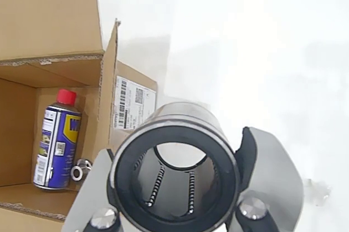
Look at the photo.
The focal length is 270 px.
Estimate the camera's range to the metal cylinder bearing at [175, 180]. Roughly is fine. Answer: 147 millimeters
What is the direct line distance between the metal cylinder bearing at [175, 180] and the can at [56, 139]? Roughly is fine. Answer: 421 millimeters
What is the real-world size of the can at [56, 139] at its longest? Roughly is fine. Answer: 194 millimeters
